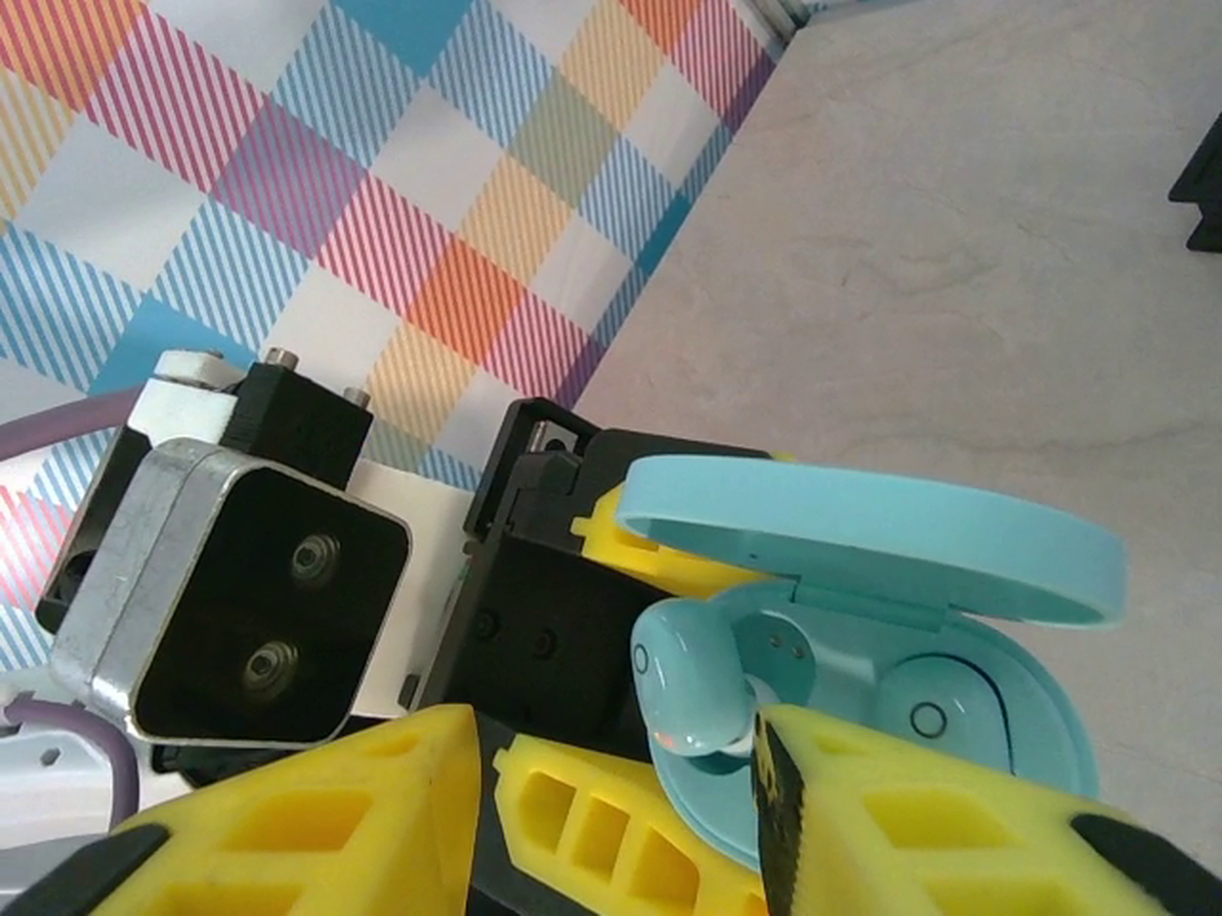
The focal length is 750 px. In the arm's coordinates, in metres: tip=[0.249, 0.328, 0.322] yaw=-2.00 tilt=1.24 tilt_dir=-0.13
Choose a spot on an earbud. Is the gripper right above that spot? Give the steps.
Earbud: at (694, 695)
Where the gripper would land: (694, 772)
Offset right in the picture ≈ 0.004 m
Offset up in the picture ≈ 0.008 m
Picture right, in the arm's axes = (cos(yaw), sin(yaw)) = (cos(-2.00), sin(-2.00)) = (-0.416, -0.909)
Picture up, in the arm's axes = (-sin(yaw), cos(yaw)) = (0.909, -0.416)
Move = offset right × picture right + offset up × picture up = 0.004 × (-0.416, -0.909) + 0.008 × (0.909, -0.416) = (0.006, -0.007) m
New position = tip + move = (0.249, 0.328) + (0.006, -0.007) = (0.255, 0.321) m
Distance to move = √(0.006² + (-0.007)²) = 0.009 m
Lined up (within 0.02 m)? 0.009 < 0.02, so yes
